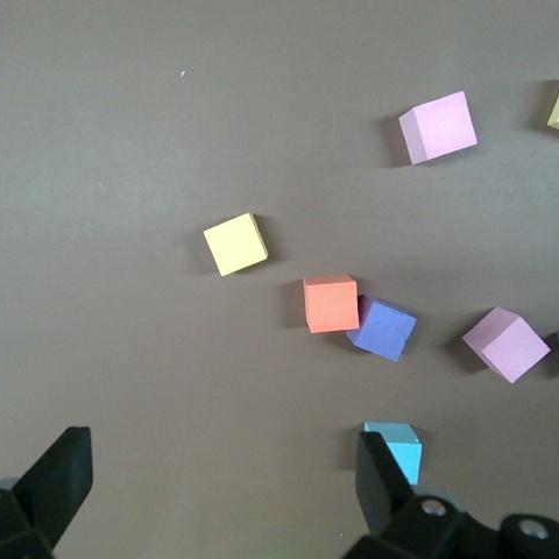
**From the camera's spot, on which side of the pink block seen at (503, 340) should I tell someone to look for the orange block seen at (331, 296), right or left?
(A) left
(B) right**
A

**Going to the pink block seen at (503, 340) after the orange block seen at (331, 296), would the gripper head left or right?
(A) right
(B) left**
A

